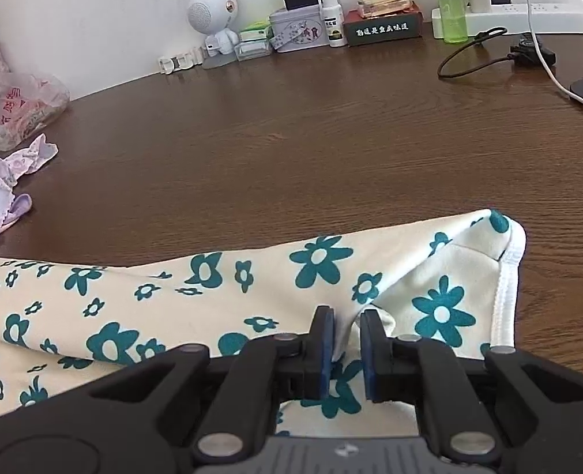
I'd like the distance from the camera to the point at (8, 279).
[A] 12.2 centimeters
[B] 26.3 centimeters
B

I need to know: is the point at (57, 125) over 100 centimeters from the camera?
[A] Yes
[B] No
B

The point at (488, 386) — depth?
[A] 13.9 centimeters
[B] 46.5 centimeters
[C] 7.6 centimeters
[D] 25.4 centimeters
C

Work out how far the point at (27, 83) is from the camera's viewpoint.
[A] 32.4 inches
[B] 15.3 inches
A

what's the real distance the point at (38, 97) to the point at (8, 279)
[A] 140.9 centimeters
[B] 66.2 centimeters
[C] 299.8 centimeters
B

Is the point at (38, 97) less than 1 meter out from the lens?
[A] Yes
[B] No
A

